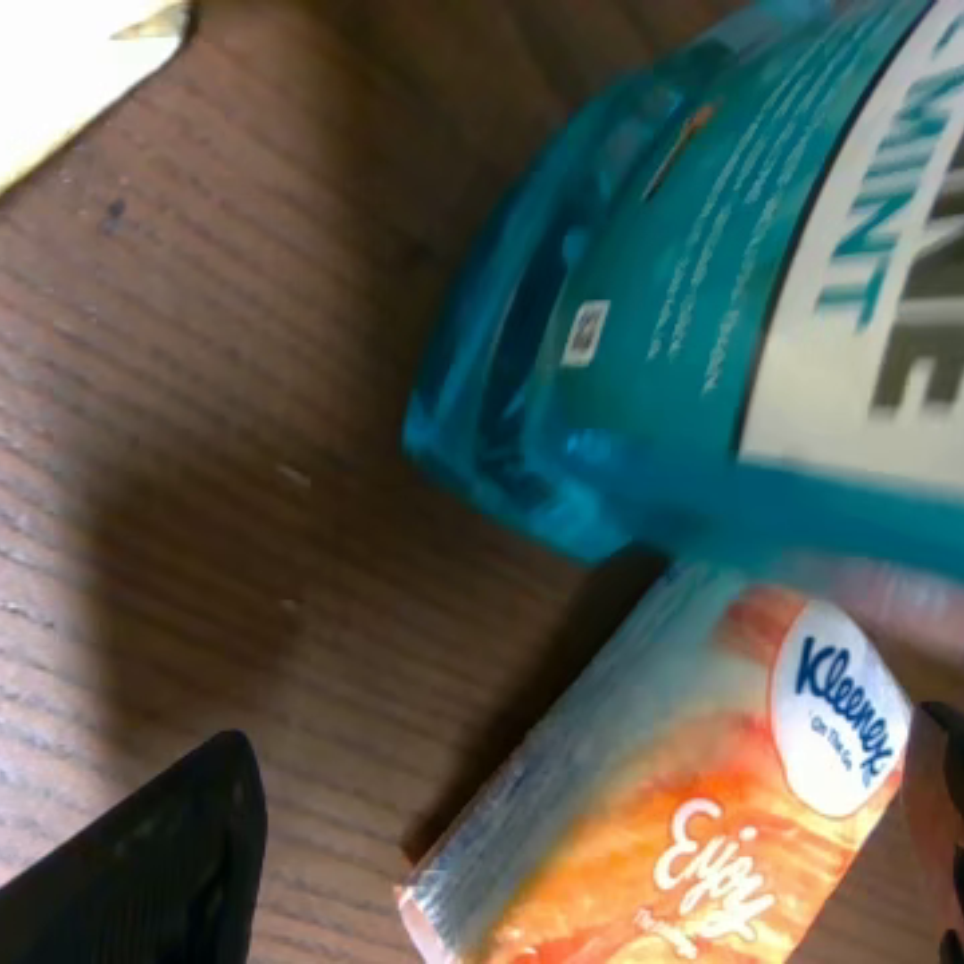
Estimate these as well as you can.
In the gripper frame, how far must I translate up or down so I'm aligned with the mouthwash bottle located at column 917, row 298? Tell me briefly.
A correction of 0.057 m up.

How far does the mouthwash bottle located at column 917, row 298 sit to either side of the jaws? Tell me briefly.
That's 0.026 m right.

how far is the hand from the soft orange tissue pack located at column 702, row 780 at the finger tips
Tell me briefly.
Approximately 0.032 m.

